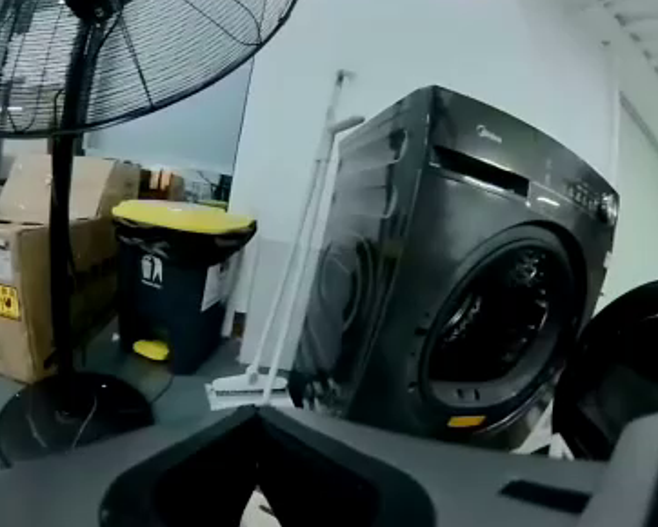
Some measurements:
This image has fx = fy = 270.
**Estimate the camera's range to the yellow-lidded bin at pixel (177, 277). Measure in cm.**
72.4 centimetres

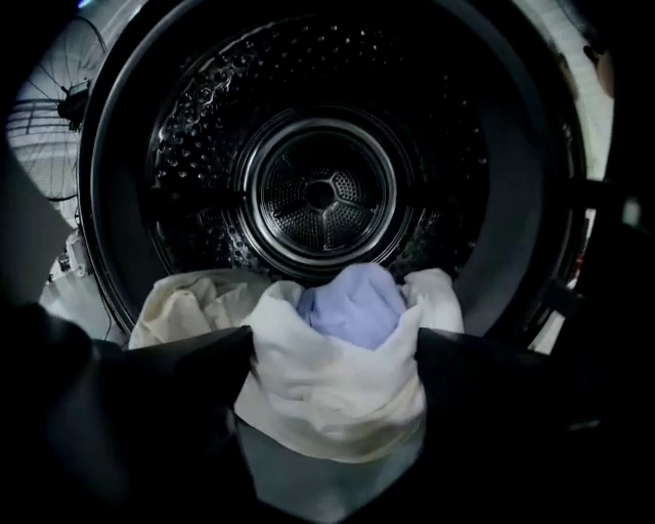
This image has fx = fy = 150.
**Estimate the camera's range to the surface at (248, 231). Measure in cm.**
48.4 centimetres

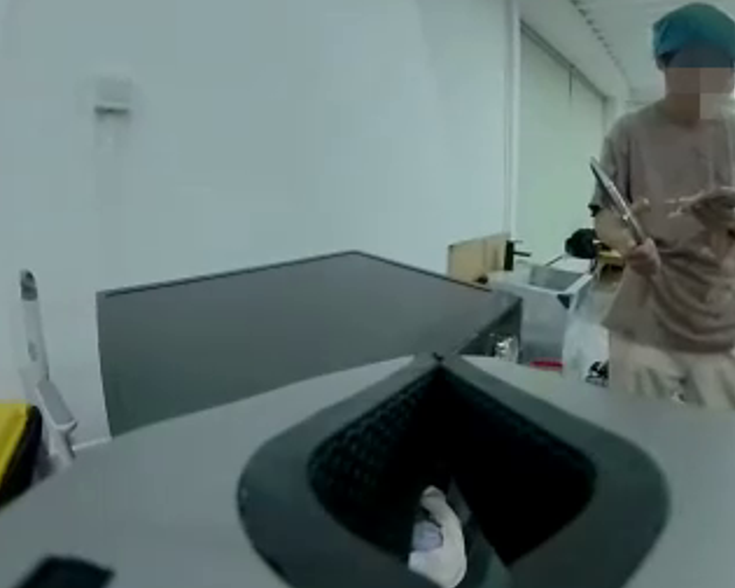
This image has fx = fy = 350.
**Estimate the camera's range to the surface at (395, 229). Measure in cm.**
141.7 centimetres

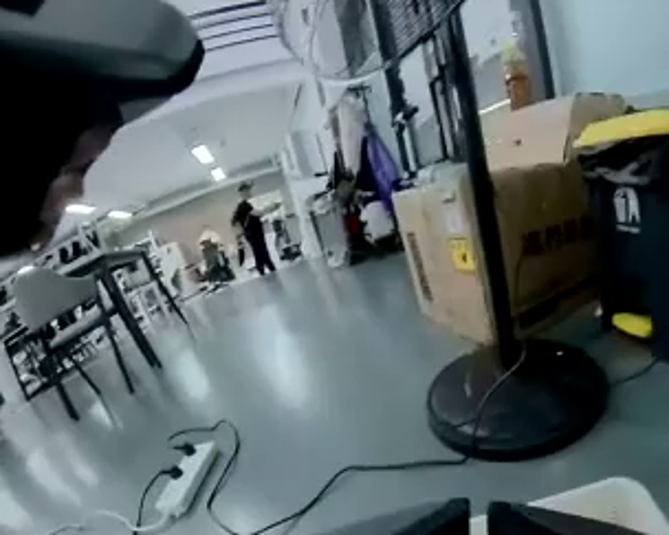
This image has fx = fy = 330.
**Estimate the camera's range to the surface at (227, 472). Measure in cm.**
77.6 centimetres

